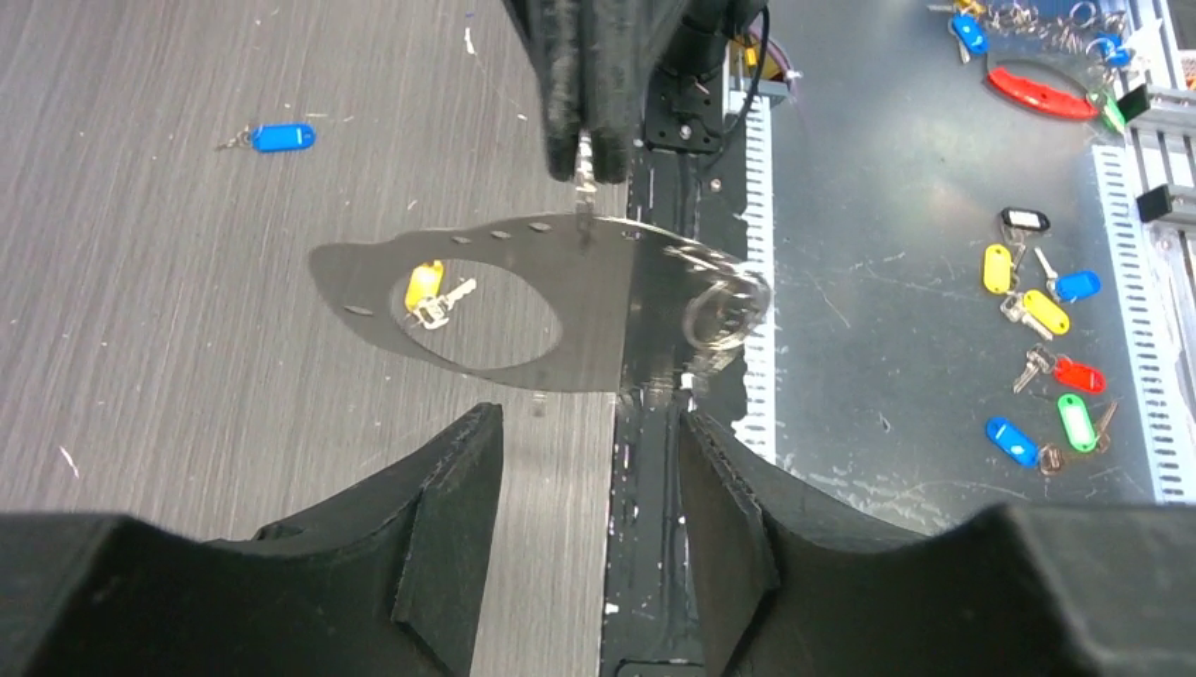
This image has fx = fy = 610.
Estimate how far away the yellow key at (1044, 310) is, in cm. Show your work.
Physical size ≈ 4.9 cm
Edge pixels: (1025, 295), (1069, 329)
Size in pixels = √((1069 - 1025)² + (329 - 295)²) = 56 px
Distance from the camera = focal length · physical size / size in pixels = 610 · 4.9 / 56 = 53.4 cm
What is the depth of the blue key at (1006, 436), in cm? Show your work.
Physical size ≈ 5.1 cm
Edge pixels: (988, 421), (1037, 462)
Size in pixels = √((1037 - 988)² + (462 - 421)²) = 64 px
Distance from the camera = focal length · physical size / size in pixels = 610 · 5.1 / 64 = 48.6 cm
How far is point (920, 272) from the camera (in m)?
0.538
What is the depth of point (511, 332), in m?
0.477
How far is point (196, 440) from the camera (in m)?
0.427
